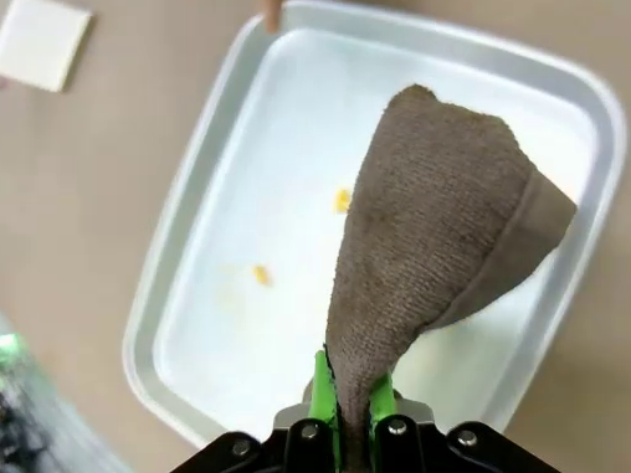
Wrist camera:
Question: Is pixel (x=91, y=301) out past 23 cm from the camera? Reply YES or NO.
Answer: YES

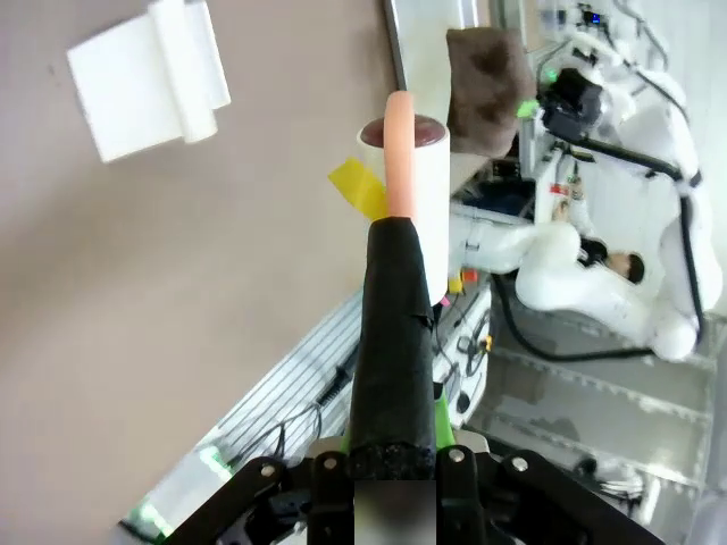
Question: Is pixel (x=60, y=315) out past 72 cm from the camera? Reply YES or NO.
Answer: NO

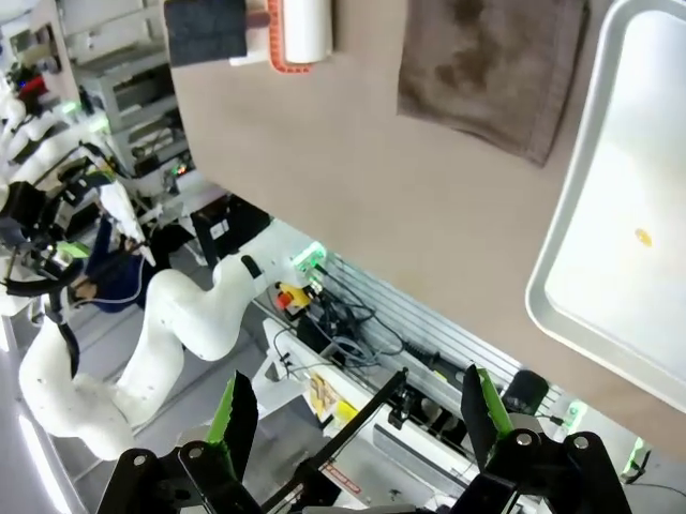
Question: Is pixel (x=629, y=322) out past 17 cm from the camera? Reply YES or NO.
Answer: YES

